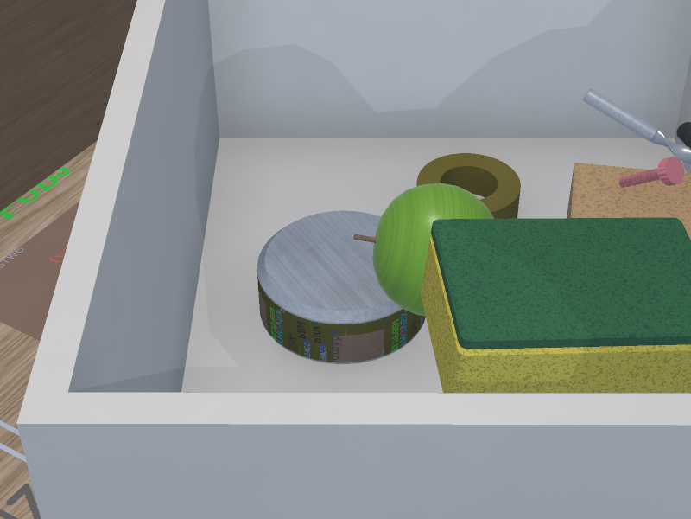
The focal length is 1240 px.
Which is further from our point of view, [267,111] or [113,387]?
[267,111]

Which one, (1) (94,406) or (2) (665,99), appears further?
(2) (665,99)

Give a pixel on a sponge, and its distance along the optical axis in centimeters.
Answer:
(560,304), 43.1 centimeters

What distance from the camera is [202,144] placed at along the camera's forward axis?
669mm

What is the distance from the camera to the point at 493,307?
0.427 metres

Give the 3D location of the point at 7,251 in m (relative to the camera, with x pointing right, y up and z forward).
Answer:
(-0.184, 0.004, 0.675)

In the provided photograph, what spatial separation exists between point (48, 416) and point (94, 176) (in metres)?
0.115

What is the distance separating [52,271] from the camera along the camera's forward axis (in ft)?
2.171

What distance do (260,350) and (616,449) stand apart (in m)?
0.284

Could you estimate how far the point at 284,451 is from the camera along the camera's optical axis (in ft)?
1.162

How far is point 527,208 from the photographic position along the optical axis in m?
0.697

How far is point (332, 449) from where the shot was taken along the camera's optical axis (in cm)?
35.3

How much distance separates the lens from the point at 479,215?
55.0cm

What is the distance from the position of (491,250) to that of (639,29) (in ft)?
1.001

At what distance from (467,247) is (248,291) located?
0.217 metres

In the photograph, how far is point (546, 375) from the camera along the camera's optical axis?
431mm

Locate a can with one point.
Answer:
[330,291]

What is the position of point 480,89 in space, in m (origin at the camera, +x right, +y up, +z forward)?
(0.080, 0.100, 0.729)

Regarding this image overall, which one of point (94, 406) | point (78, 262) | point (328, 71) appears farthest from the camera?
point (328, 71)
